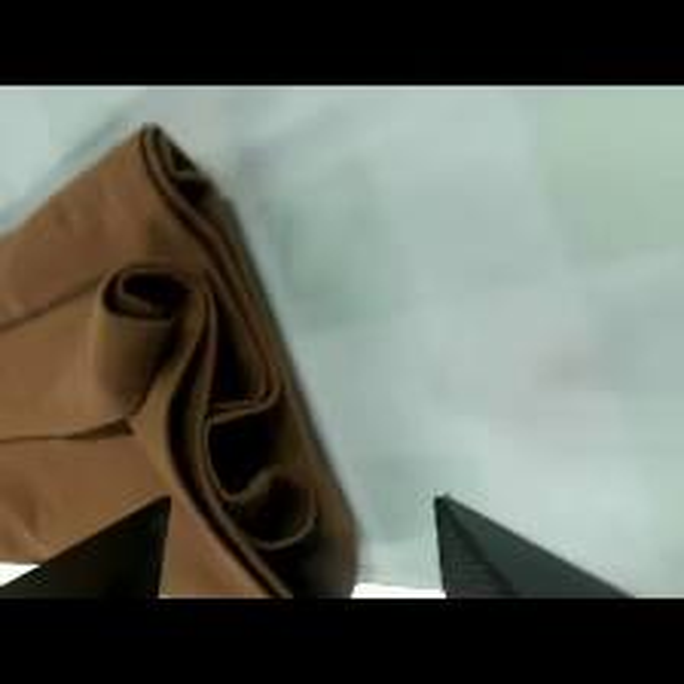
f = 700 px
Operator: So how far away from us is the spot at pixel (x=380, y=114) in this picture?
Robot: 17.0 cm
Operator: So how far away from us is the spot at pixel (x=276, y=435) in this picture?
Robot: 22.3 cm
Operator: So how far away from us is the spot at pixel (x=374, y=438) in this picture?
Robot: 21.4 cm
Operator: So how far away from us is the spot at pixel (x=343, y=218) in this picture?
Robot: 18.9 cm
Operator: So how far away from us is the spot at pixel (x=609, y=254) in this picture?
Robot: 15.0 cm
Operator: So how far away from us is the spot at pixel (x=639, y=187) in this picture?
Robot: 14.2 cm
